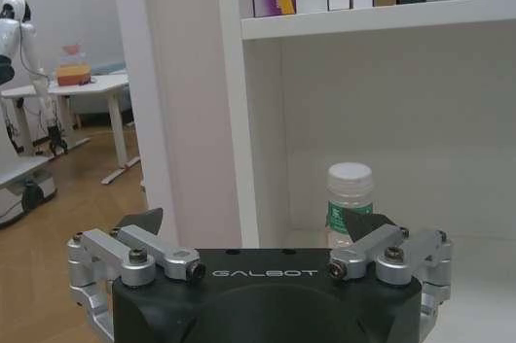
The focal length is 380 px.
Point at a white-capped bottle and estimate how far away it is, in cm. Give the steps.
Location: (350, 180)
Opposite edges: (328, 204), (372, 205)
Size in the image = √((372 - 328)² + (205 - 204)²) = 44 px
Physical size ≈ 4.0 cm
Distance from the camera = focal length · physical size / size in the image = 380 · 4.0 / 44 = 34.5 cm
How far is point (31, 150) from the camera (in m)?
3.16
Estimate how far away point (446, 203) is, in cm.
56.8
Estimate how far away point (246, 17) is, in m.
0.36
